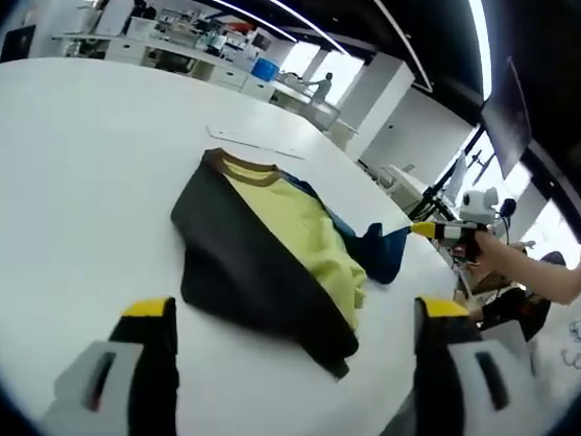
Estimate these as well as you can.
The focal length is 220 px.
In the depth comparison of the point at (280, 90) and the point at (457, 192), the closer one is the point at (457, 192).
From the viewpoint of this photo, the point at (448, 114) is 366 cm away.
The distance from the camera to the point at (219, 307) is 17 cm.
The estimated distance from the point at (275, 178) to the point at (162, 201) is 23 cm.
